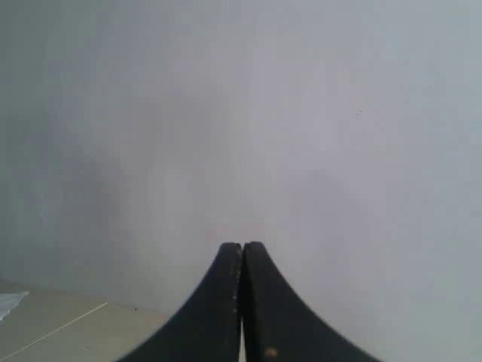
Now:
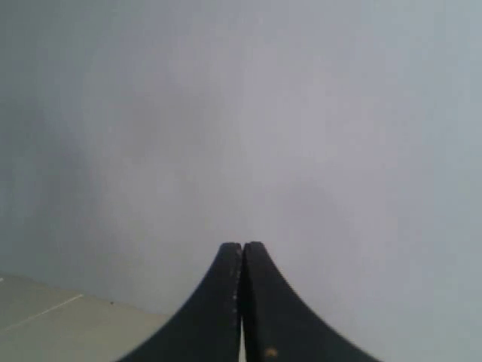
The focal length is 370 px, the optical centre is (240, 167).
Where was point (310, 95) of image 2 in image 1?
[315, 90]
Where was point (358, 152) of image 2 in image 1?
[366, 145]
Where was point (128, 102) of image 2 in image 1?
[134, 108]
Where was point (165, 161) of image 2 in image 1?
[174, 165]
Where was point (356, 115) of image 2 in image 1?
[363, 107]
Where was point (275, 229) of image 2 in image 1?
[287, 227]
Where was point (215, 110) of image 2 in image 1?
[221, 111]
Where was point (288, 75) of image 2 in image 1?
[292, 71]
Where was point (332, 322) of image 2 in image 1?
[350, 318]
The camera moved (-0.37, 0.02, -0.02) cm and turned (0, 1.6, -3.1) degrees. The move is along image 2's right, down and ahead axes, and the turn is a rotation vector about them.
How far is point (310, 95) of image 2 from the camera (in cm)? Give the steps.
Match in image 1: (315, 90)
Lens distortion: small
With the camera's turn undone = (315, 90) rotated by (0, -1.6, 3.1) degrees = (308, 94)
Disparity in x = 308 - 310 = -2 px, too small to triangulate
Estimated depth ≈ 70.6 cm
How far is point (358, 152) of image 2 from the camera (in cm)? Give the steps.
Match in image 1: (366, 145)
Lens distortion: small
With the camera's turn undone = (366, 145) rotated by (0, -1.6, 3.1) degrees = (356, 152)
Disparity in x = 356 - 358 = -2 px, too small to triangulate
Estimated depth ≈ 69.0 cm
